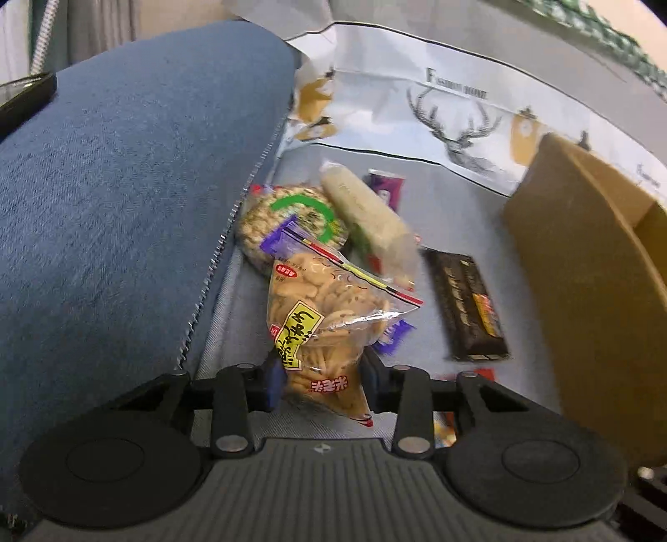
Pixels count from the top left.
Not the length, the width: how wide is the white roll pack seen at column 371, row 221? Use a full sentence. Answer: The white roll pack seen at column 371, row 221 is approximately 3.8 cm in width.
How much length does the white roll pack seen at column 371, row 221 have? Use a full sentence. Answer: End to end, the white roll pack seen at column 371, row 221 spans about 12.5 cm.
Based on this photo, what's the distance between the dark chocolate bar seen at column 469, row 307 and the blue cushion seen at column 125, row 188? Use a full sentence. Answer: Taking depth into account, the dark chocolate bar seen at column 469, row 307 and the blue cushion seen at column 125, row 188 are 23.9 cm apart.
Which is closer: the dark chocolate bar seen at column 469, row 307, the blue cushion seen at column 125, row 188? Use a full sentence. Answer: For the dark chocolate bar seen at column 469, row 307 versus the blue cushion seen at column 125, row 188, closer to the camera is the blue cushion.
